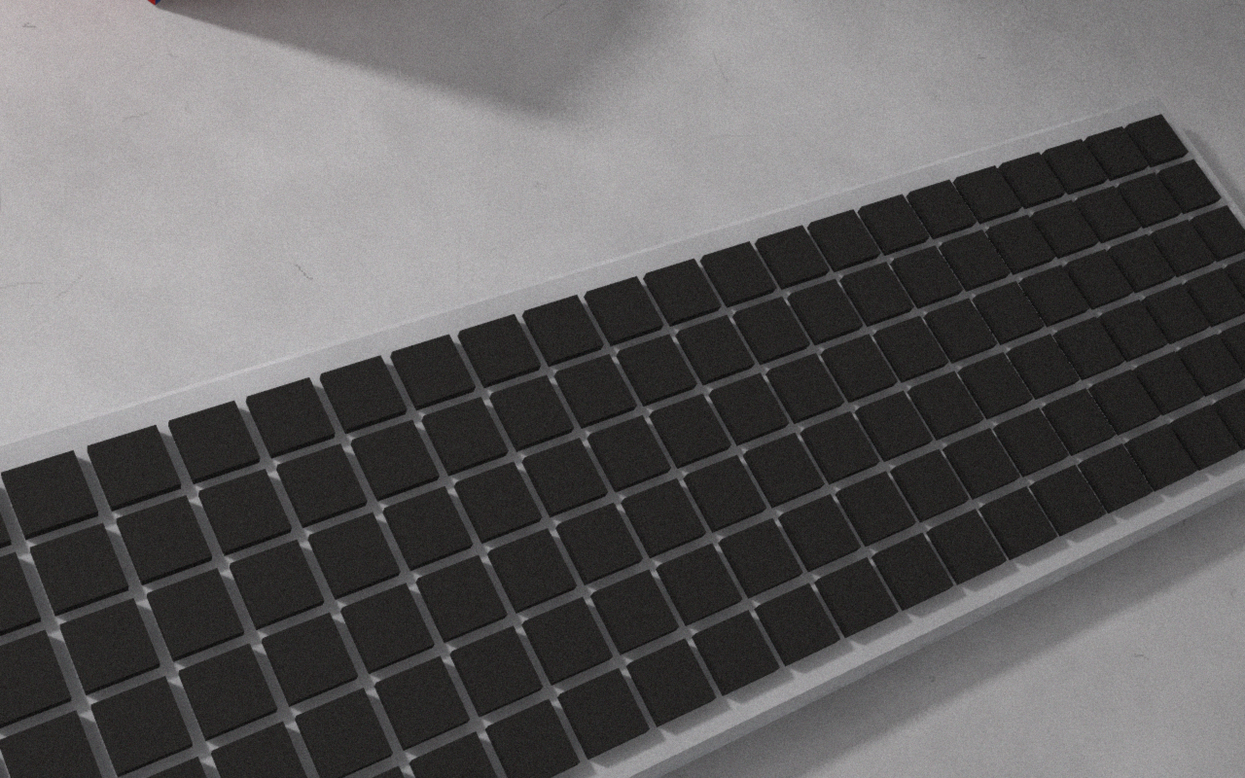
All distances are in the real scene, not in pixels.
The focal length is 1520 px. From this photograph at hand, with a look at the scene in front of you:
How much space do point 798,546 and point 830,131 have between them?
155 mm

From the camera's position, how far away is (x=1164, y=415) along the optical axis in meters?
0.450

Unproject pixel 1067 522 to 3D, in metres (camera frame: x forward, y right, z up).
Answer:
(0.417, 0.122, -0.037)

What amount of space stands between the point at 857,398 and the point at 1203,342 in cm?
12.3

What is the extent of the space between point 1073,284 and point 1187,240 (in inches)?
2.03

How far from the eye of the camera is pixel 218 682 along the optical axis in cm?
32.9

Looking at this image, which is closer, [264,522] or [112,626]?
[112,626]

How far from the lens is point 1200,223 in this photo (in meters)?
0.489

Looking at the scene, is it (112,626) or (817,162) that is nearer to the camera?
(112,626)

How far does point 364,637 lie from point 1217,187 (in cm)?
32.5

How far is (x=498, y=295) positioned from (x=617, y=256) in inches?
1.89

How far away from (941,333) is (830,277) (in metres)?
0.035

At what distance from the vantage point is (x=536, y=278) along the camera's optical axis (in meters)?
0.424

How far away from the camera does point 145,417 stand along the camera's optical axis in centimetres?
35.6

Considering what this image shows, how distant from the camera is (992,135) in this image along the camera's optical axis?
0.504 m

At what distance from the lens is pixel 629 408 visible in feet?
1.292

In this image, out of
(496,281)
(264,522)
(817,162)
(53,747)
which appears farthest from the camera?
(817,162)

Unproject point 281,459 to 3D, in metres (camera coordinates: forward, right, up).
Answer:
(0.361, -0.081, -0.017)

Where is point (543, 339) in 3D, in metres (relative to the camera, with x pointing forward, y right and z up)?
(0.395, -0.021, 0.013)

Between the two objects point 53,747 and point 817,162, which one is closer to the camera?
point 53,747

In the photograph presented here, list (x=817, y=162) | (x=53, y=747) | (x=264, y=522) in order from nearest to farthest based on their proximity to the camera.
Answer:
(x=53, y=747), (x=264, y=522), (x=817, y=162)

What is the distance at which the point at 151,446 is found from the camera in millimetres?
350

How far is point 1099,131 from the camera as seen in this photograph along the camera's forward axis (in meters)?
0.499
